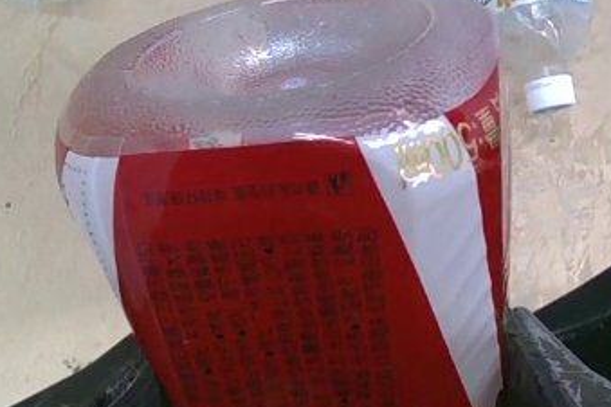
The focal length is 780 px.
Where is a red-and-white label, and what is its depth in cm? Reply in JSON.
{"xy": [300, 253], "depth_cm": 8.8}
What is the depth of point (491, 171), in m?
0.093
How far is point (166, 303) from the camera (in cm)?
9.4
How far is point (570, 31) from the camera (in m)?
0.475
